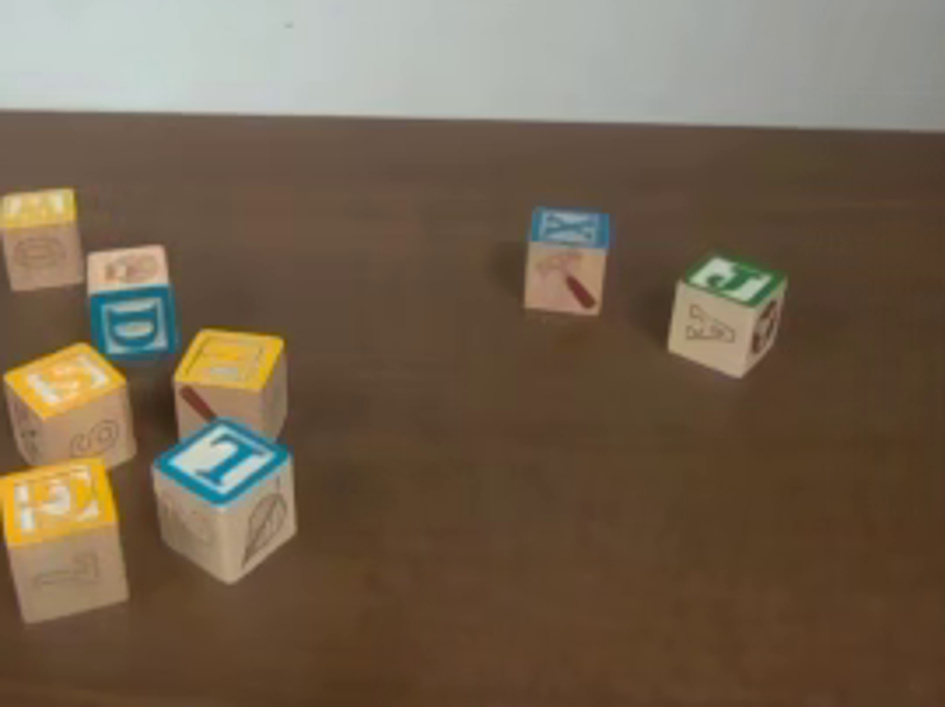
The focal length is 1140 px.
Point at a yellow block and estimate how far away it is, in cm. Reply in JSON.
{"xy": [57, 502], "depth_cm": 31.9}
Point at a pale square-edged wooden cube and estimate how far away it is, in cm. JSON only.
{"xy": [229, 470], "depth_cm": 33.0}
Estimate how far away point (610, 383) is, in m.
0.415
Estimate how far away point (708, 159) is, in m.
0.577
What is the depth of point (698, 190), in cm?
55.0
